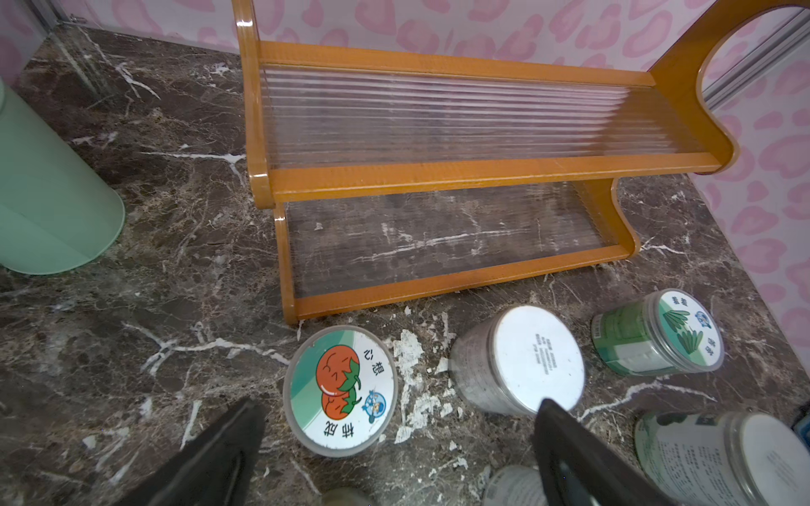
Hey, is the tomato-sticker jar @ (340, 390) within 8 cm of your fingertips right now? No
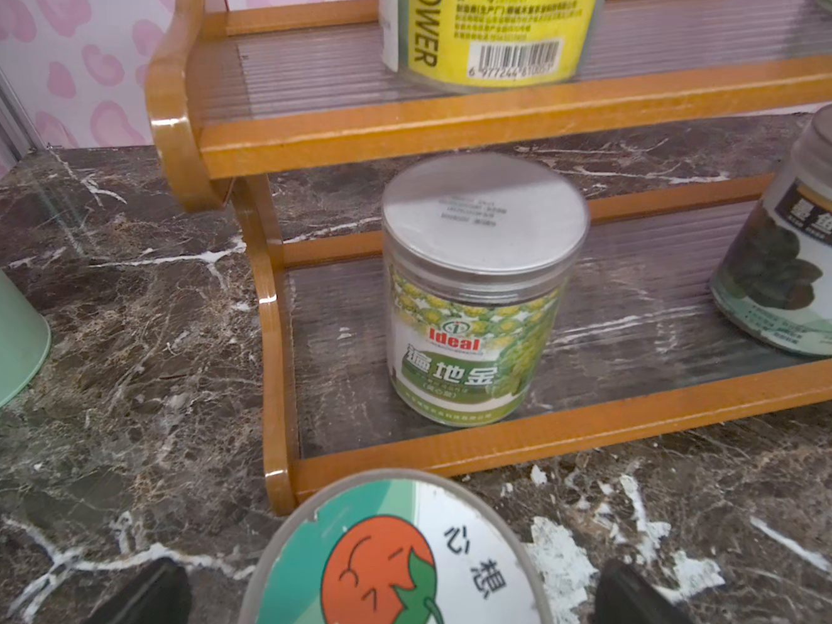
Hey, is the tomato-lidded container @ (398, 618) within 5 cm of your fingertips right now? Yes
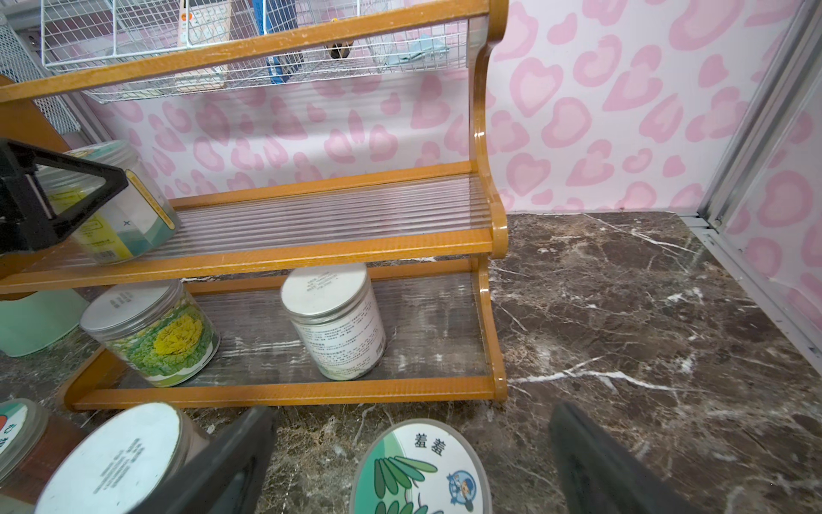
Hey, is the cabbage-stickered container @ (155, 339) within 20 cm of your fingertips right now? No
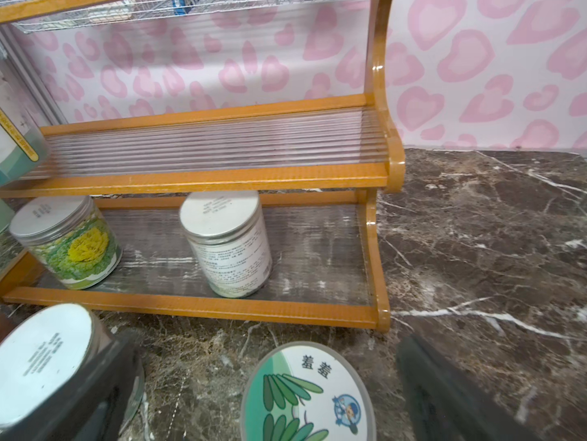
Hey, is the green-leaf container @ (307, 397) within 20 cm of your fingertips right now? Yes
